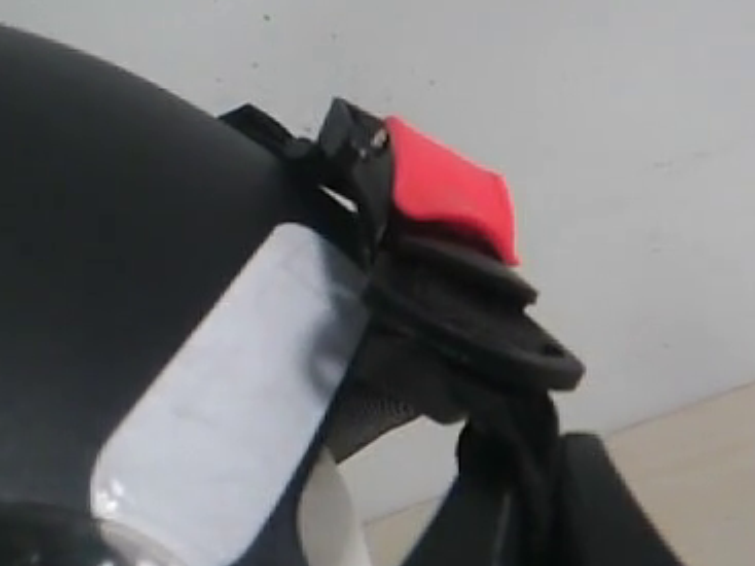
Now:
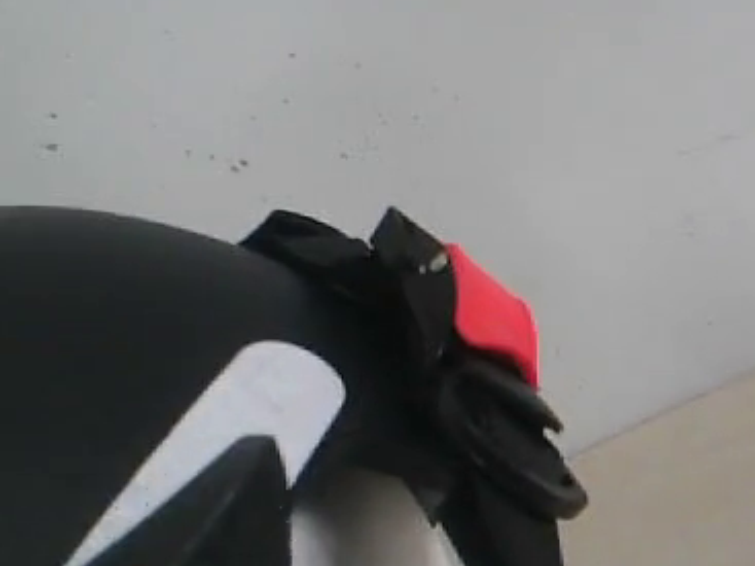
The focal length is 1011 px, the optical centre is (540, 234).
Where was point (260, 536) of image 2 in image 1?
on the gripper
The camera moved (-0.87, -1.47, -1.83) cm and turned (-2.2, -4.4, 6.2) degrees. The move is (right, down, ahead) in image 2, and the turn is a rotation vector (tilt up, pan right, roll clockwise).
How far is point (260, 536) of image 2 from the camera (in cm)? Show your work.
Same point in image 1: it moves with the camera, so can't triangulate
Depth ≈ 10.4 cm
